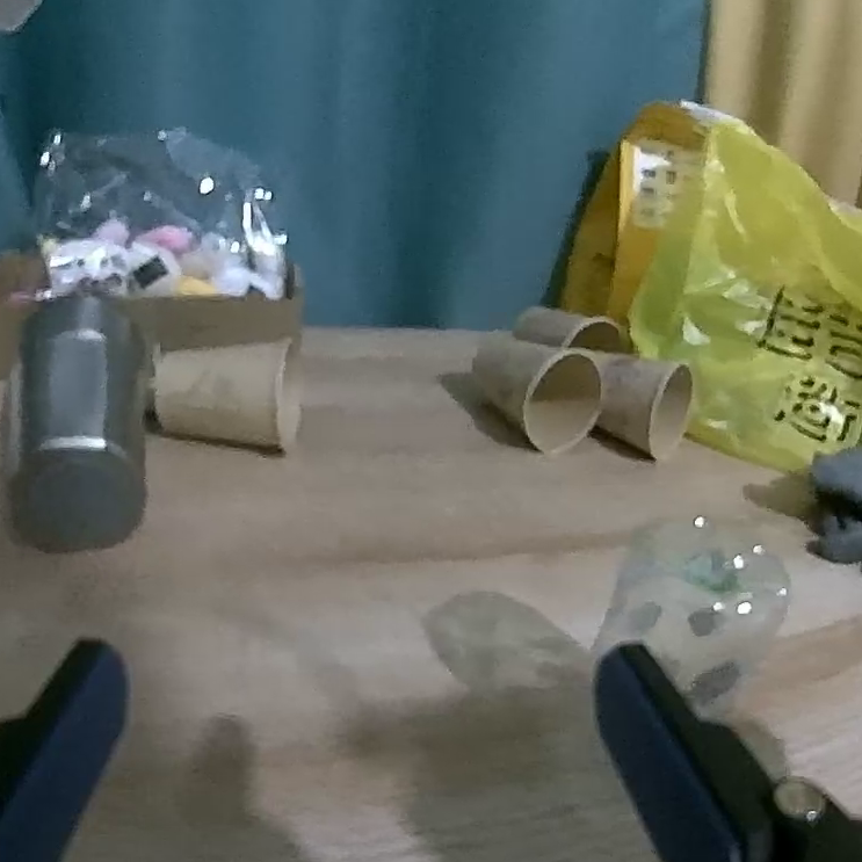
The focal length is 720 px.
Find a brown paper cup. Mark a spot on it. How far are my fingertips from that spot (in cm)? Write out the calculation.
Where the fingertips would meet: pixel (354, 658), depth ≈ 13.1 cm
Brown paper cup: pixel (239, 396), depth ≈ 42.1 cm
Ahead = object depth - fingertip depth = 42.1 - 13.1 = 29.0 cm
Right of the fingertips ≈ -6.9 cm
Down from the fingertips ≈ -8.0 cm
Straight-line distance = √(ahead² + right² + down²) = √(29.0² + (-6.9)² + (-8.0)²) = 30.9 cm
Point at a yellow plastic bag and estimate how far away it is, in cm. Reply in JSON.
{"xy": [825, 327], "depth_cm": 48.3}
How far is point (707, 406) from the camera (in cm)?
51.6
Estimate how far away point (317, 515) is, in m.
0.400
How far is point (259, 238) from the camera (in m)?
0.560
